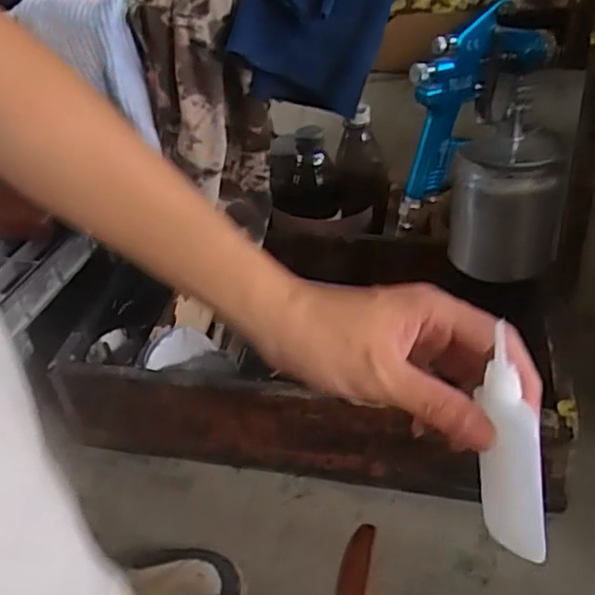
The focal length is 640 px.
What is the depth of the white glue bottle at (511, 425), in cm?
30.4
